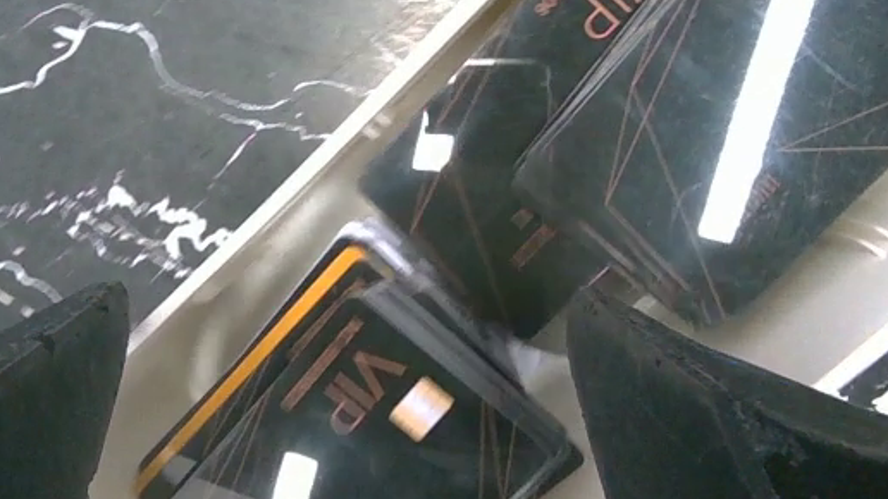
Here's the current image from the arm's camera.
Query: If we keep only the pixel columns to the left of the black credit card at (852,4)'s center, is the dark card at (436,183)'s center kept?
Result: yes
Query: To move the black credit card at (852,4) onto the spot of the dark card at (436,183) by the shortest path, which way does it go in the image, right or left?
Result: left
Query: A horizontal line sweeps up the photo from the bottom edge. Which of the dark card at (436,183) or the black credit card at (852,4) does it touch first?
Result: the dark card
